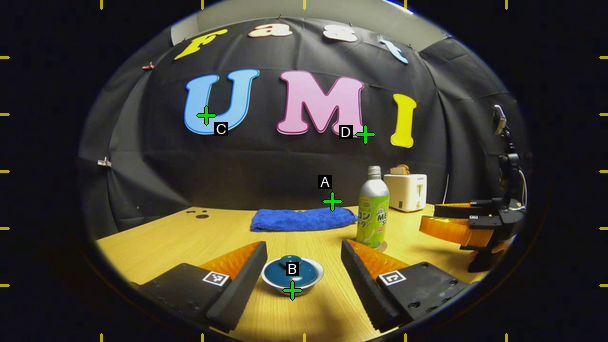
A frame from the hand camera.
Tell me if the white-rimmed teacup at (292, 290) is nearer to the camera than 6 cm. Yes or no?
No
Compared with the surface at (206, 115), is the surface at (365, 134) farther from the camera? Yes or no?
Yes
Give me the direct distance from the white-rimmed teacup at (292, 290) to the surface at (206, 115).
64.9 cm
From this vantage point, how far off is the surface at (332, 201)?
59.8 cm
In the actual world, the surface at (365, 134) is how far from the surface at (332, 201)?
34.7 cm
